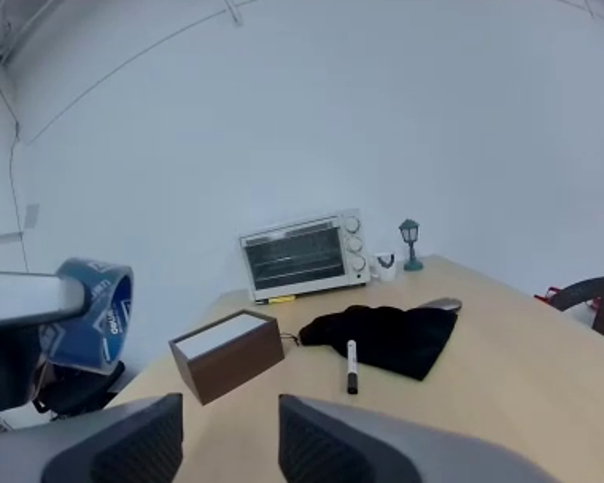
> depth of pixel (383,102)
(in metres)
I'd estimate 1.009 m.
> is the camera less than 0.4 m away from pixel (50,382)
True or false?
False
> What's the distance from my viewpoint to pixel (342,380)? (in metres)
The camera is 0.381 m from pixel (342,380).
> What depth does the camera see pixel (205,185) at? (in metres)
That's 1.030 m.
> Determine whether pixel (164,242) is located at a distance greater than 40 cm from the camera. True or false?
True
